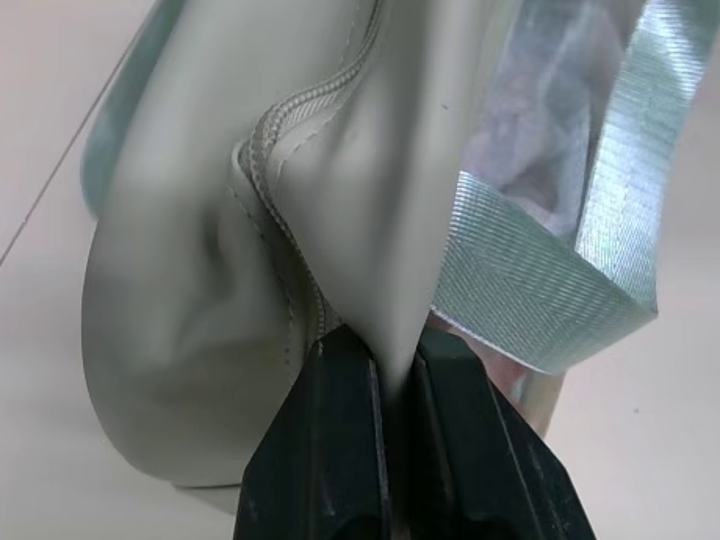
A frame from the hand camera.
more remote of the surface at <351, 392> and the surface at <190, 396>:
the surface at <190, 396>
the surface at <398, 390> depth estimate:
76 millimeters
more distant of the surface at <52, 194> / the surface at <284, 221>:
the surface at <52, 194>
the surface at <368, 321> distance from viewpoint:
76 millimeters
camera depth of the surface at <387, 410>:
76 millimeters
